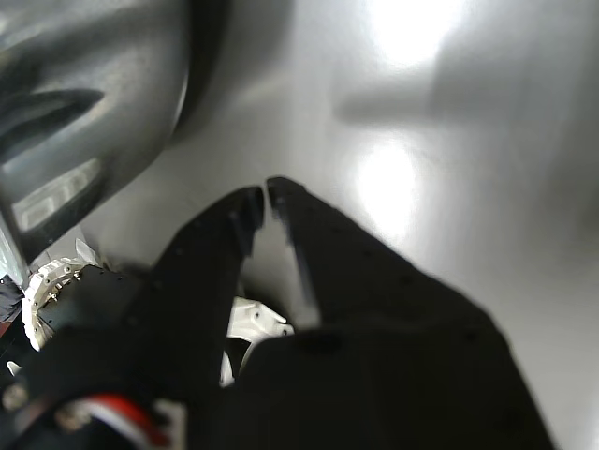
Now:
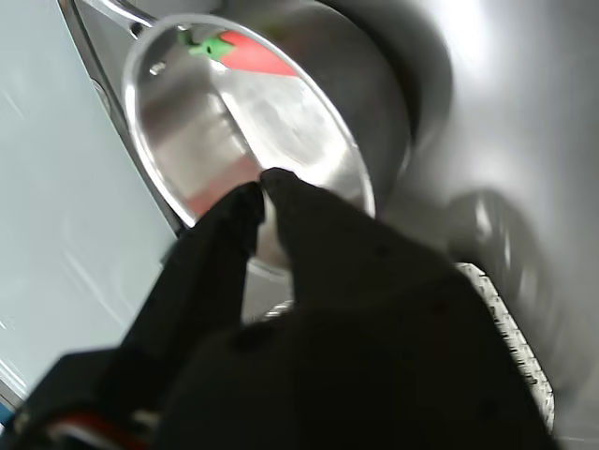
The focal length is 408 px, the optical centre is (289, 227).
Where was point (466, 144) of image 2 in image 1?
[285, 120]
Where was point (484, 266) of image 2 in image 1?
[289, 313]
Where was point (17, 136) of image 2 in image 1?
out of view
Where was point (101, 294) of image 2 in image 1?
out of view
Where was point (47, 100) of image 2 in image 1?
out of view
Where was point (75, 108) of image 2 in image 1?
out of view
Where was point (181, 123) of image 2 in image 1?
out of view
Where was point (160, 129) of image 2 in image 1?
out of view
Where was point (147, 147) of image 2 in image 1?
out of view
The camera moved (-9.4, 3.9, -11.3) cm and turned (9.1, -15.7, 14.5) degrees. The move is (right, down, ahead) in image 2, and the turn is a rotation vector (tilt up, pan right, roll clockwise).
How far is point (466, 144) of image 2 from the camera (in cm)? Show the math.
Match in image 1: (285, 120)
Lens distortion: too large to triangulate
Depth by eye ≈ 26.0 cm
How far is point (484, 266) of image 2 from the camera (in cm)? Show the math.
Match in image 1: (289, 313)
Lens distortion: too large to triangulate
Depth by eye ≈ 31.6 cm
